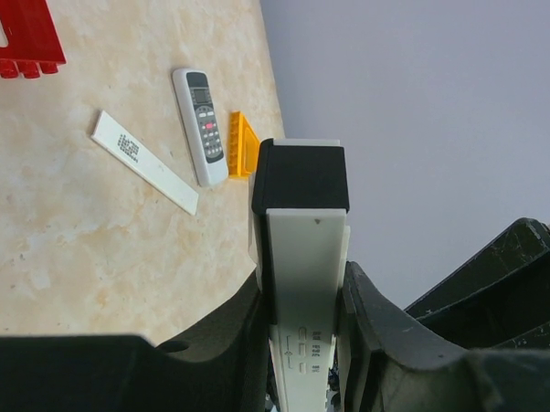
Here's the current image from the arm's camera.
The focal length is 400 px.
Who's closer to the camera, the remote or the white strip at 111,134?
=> the white strip
